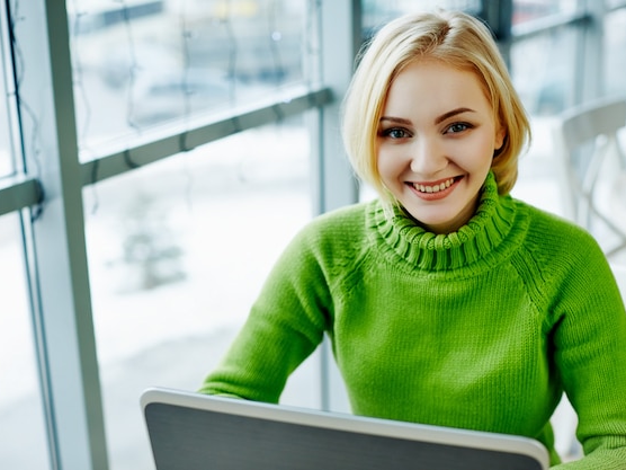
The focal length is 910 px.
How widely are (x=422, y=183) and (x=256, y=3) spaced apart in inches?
43.9

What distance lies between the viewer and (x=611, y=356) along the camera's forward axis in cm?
116

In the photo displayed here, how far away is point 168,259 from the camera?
203cm

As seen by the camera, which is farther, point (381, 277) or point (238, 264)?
point (238, 264)

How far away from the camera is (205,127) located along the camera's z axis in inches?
72.6

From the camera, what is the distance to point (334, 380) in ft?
8.22

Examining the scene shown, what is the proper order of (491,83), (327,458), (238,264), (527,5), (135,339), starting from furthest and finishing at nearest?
(527,5) > (238,264) > (135,339) > (491,83) > (327,458)

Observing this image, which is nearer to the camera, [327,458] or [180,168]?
[327,458]

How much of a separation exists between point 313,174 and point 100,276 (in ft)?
2.73

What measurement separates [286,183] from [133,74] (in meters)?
0.69

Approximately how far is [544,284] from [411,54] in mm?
351

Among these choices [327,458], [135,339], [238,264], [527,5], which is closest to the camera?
[327,458]

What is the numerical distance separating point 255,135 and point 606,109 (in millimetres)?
1003

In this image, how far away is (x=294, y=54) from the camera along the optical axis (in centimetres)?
233

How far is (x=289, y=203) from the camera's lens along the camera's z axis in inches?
95.5

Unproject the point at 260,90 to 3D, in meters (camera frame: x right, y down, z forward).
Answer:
(-0.13, -0.35, 2.18)

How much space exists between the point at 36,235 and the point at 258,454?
724mm

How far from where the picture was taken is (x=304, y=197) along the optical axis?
2461 mm

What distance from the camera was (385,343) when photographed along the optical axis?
127 cm

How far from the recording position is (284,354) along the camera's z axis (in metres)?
1.30

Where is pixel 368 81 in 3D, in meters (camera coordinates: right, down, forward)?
(0.07, -0.20, 1.19)

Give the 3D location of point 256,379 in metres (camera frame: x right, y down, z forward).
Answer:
(-0.08, 0.20, 1.27)

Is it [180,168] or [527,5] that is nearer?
[180,168]
